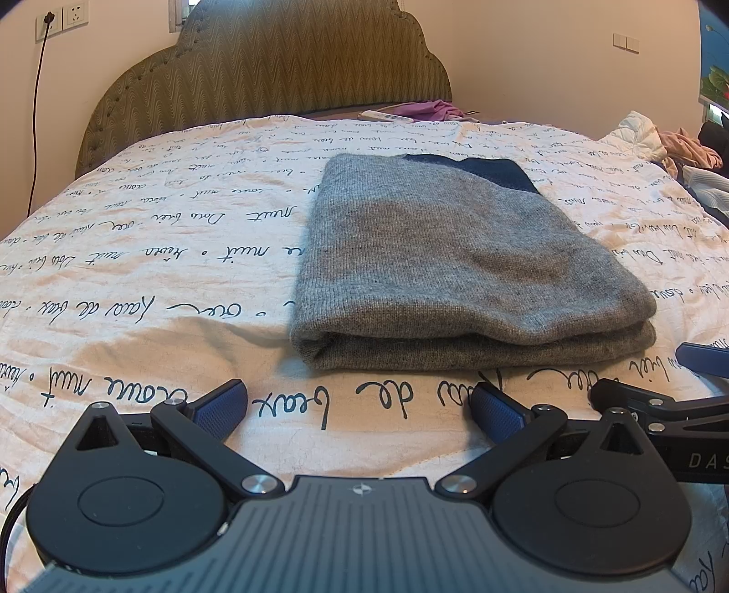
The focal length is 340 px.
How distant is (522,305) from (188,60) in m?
1.088

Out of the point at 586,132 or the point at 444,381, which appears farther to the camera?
the point at 586,132

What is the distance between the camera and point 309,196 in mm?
297

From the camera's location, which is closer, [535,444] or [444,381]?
[535,444]

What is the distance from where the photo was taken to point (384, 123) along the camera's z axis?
663mm

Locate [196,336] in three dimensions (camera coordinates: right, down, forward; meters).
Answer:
(-0.078, 0.014, 0.149)

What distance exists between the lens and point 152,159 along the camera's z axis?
484mm

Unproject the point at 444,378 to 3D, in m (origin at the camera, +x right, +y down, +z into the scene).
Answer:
(0.037, 0.032, 0.144)

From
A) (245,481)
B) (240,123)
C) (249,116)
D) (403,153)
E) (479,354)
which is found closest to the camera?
(245,481)

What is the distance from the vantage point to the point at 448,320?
0.134m

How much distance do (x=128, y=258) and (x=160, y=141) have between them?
23.07 inches

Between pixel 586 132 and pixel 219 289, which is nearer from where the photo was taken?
pixel 219 289

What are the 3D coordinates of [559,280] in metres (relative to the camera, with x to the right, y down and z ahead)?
(0.108, -0.014, 0.161)

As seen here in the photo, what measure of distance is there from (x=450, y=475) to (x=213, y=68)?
115.6 cm

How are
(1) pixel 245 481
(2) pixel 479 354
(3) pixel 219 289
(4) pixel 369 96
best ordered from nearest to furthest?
(1) pixel 245 481
(2) pixel 479 354
(3) pixel 219 289
(4) pixel 369 96

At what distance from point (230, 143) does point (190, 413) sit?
1.850 feet

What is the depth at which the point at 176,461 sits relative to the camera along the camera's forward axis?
6.1 centimetres

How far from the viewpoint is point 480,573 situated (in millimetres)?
37

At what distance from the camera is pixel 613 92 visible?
3.951 ft

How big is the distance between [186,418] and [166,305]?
11.4 cm

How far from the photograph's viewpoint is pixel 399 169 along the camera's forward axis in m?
0.239

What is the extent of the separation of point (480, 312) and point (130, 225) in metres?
0.306

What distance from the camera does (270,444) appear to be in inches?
4.59
